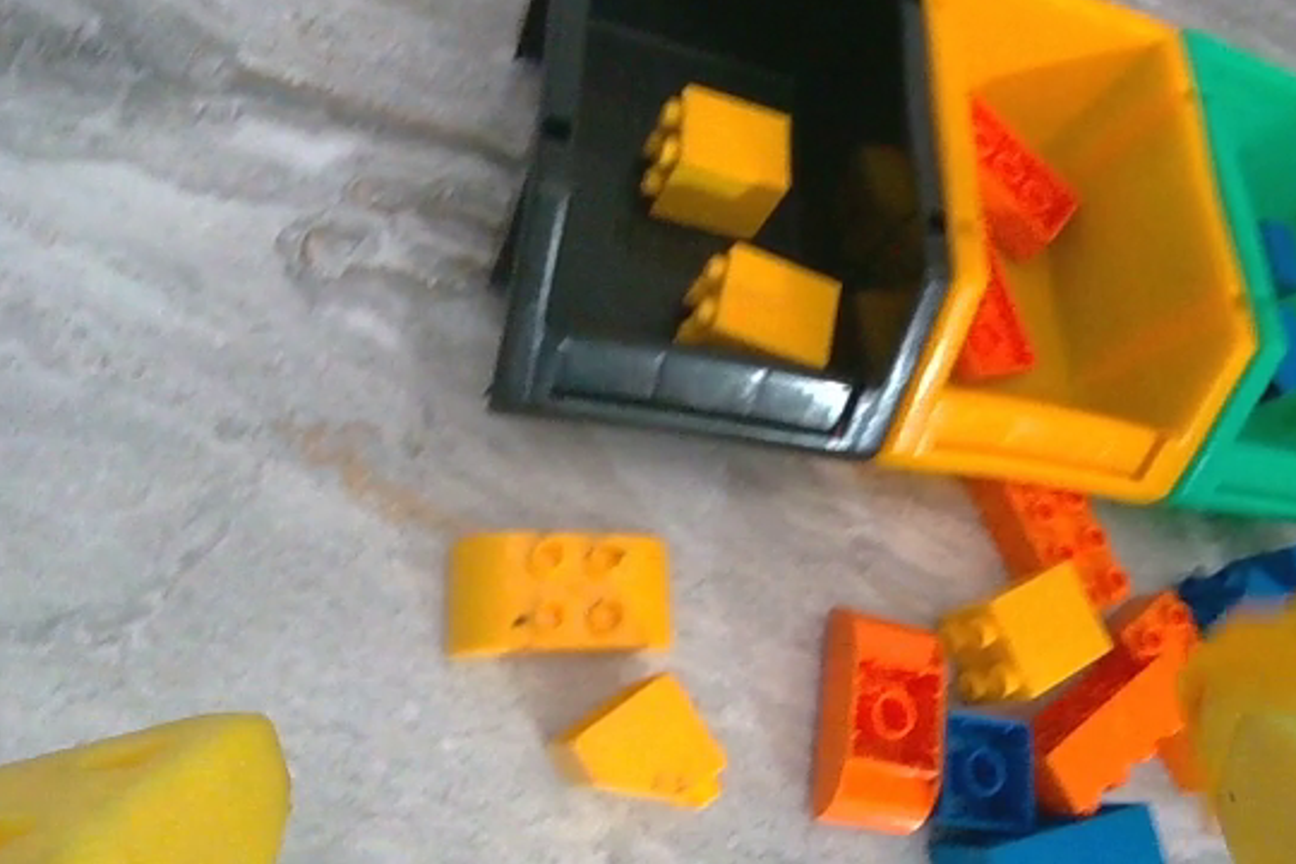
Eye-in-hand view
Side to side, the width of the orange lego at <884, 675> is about 1.4 inches.
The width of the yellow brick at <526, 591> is 1.2 inches.
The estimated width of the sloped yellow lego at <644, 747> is 1.2 inches.
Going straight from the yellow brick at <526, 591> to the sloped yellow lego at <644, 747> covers 2.0 inches.
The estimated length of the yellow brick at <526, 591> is 2.4 inches.
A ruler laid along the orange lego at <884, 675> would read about 2.3 inches.
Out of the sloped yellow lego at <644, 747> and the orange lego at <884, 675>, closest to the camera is the sloped yellow lego.
